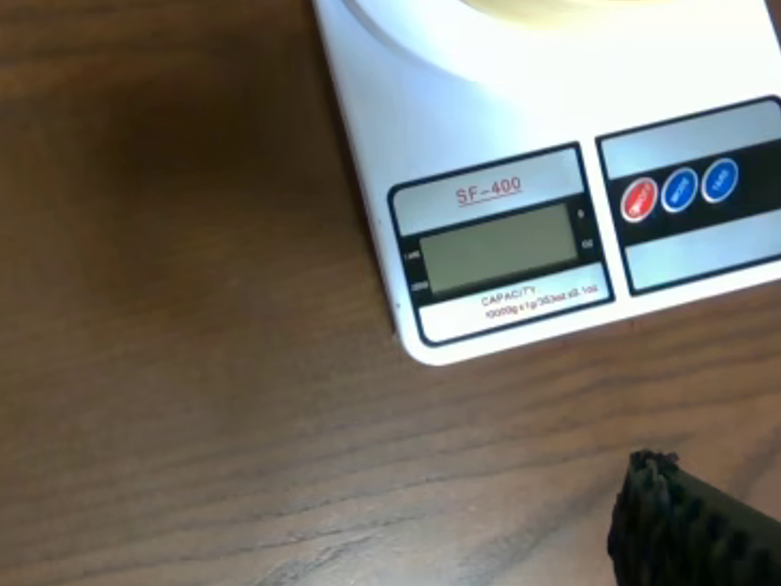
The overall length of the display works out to 51 mm.
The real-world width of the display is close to 19 mm.
